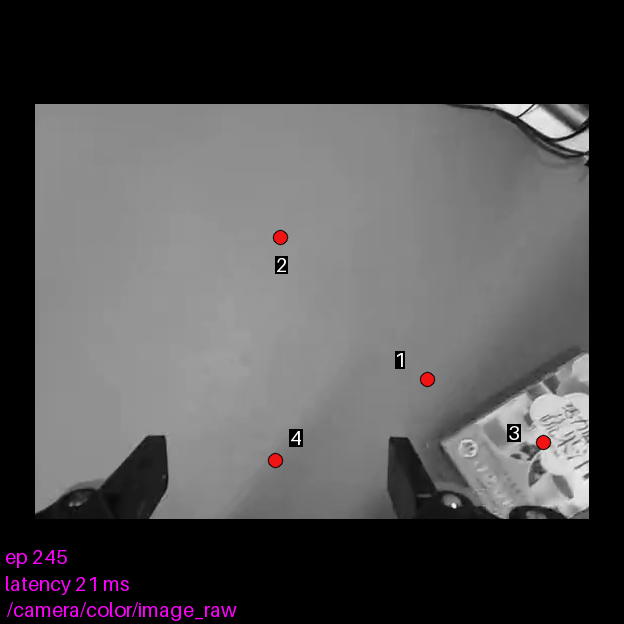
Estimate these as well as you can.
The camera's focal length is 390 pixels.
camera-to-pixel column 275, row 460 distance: 600 mm
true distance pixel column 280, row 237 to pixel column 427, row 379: 311 mm
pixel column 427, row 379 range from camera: 582 mm
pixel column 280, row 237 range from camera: 617 mm
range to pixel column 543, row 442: 550 mm
